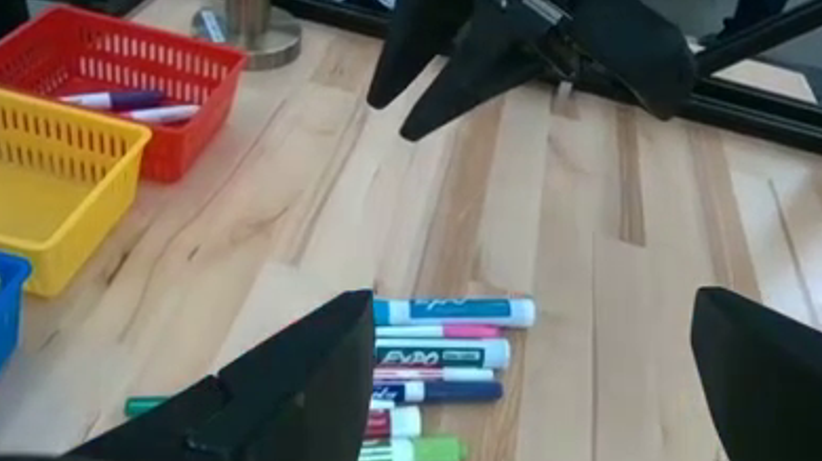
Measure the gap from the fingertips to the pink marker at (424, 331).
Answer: 313 millimeters
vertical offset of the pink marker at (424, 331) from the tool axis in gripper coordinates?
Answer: 158 millimeters down
